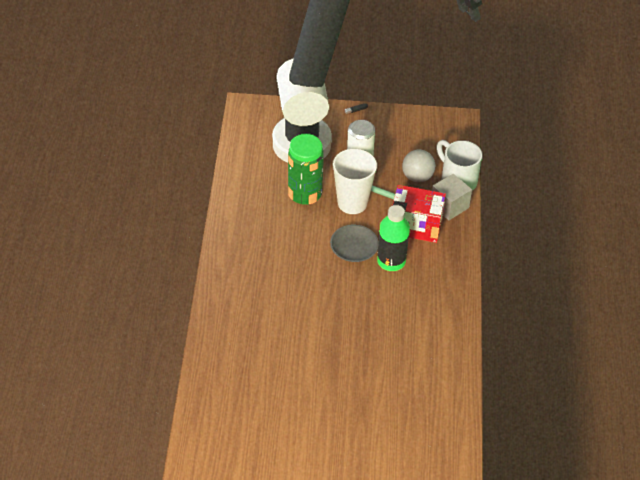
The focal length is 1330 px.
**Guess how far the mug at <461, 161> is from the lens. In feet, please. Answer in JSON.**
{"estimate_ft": 8.9}

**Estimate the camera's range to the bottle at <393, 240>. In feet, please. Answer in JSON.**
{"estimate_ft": 8.2}

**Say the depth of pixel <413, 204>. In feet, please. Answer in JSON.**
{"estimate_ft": 8.4}

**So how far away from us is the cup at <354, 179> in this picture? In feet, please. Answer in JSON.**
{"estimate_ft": 8.7}

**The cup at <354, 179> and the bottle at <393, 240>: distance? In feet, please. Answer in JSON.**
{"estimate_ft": 0.7}

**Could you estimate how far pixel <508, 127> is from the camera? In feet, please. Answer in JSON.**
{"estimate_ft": 12.6}

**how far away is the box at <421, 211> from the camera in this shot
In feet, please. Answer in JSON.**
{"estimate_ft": 8.4}

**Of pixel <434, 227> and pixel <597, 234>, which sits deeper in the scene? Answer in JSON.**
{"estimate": "pixel <597, 234>"}

